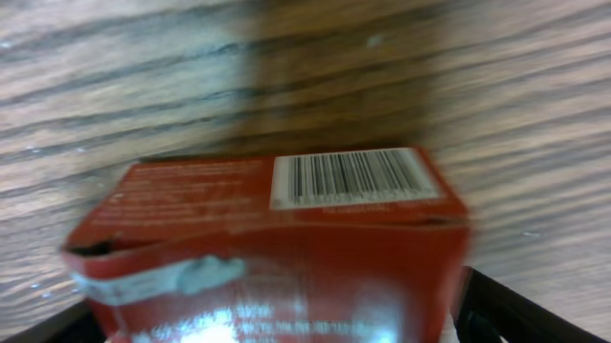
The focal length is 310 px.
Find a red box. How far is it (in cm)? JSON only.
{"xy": [285, 249], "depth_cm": 5.4}
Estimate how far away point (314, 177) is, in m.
0.067
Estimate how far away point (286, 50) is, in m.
0.067
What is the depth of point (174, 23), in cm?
6.4
